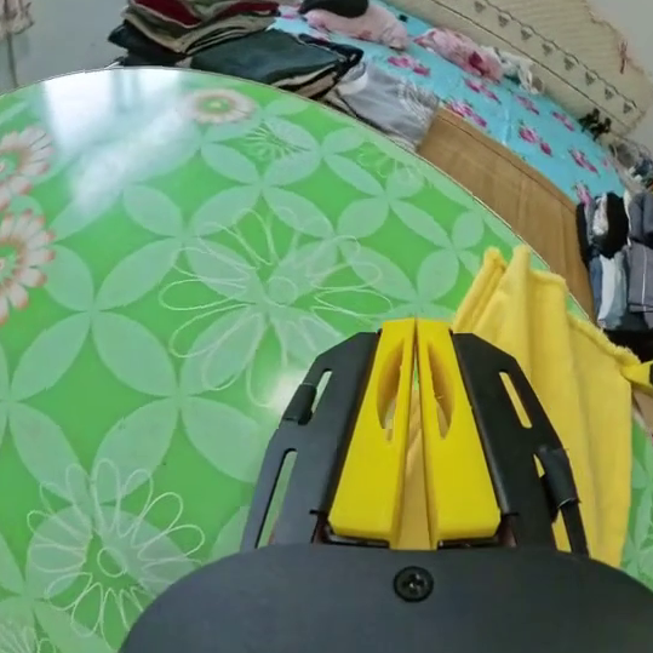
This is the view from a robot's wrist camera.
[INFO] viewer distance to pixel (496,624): 0.036 meters.
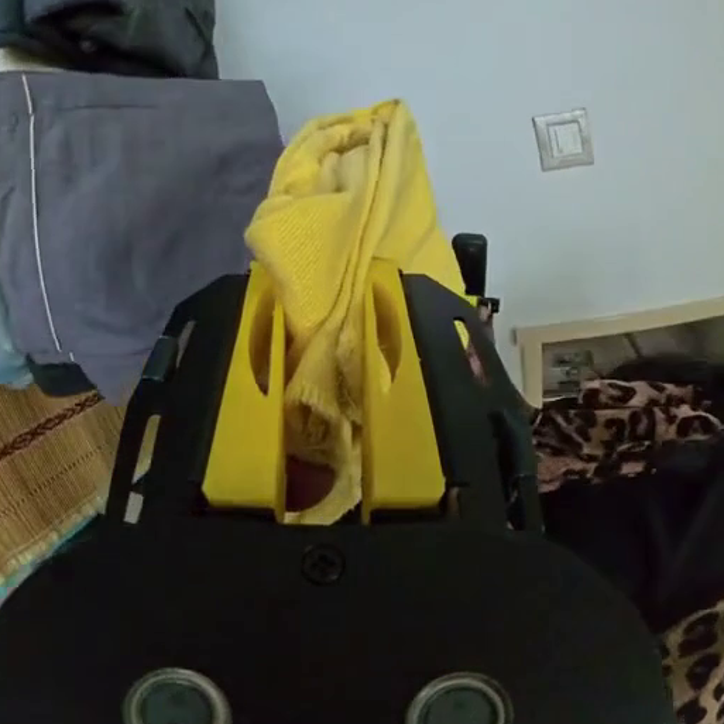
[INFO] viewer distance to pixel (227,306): 0.095 meters.
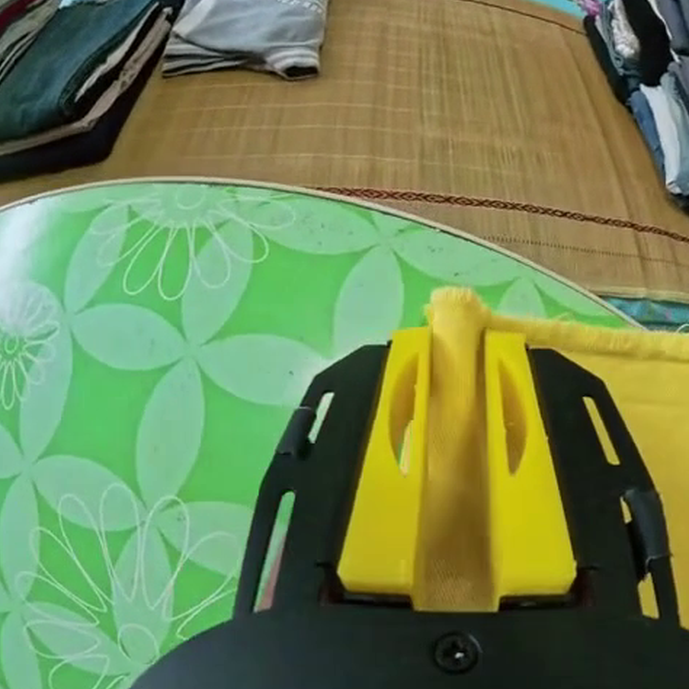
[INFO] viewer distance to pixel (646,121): 0.580 meters.
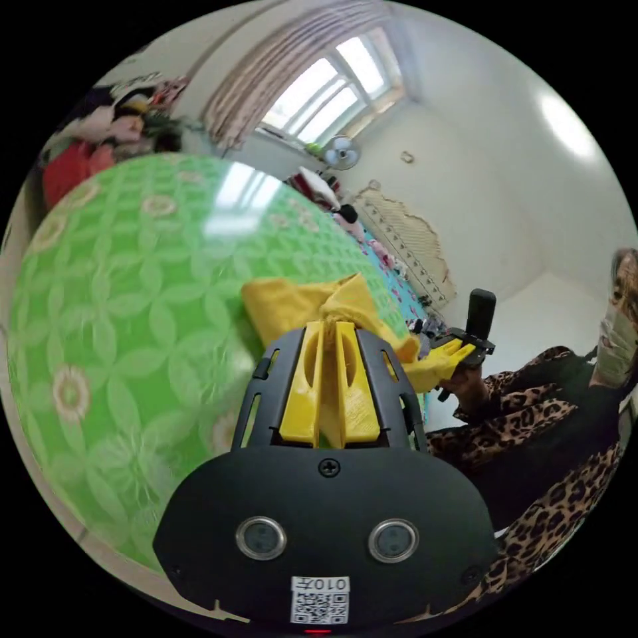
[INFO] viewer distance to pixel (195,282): 0.240 meters.
